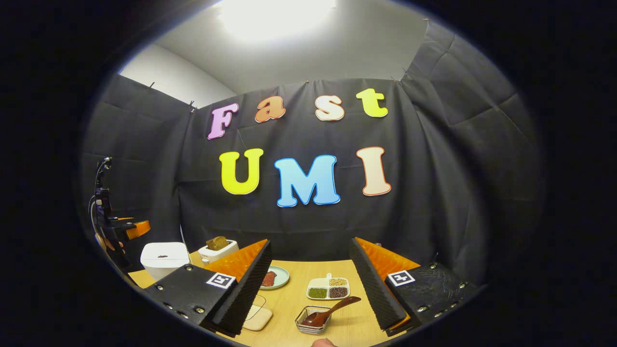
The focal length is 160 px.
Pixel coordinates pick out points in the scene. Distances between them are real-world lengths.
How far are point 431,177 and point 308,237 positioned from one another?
77.4 centimetres

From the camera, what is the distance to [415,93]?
74.5cm

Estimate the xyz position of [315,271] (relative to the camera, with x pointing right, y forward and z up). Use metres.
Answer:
(0.031, 0.582, -0.495)

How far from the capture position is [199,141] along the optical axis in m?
0.972

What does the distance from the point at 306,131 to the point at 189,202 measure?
3.408 feet

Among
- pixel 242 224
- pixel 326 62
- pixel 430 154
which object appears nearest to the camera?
pixel 430 154

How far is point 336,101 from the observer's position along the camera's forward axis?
36.44 inches

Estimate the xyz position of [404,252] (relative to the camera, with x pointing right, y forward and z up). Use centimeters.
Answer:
(52.0, 62.9, -47.6)

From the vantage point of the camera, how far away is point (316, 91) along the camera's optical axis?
969 mm

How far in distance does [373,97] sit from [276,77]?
2.006 m

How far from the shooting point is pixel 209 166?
92.1 centimetres

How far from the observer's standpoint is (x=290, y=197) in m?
0.831

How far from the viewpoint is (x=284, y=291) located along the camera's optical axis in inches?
16.94

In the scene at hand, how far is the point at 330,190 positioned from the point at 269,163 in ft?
1.294

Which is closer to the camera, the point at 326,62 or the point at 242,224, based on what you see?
the point at 242,224

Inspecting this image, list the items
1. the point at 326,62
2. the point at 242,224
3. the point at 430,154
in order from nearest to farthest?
the point at 430,154, the point at 242,224, the point at 326,62

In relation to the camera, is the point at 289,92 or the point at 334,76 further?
the point at 334,76

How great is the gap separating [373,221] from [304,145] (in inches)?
24.22

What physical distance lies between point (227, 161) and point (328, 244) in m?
0.846

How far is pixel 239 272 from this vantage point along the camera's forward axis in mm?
80

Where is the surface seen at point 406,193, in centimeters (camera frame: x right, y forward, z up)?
(52.6, 71.8, -11.0)

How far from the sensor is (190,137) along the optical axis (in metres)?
0.997
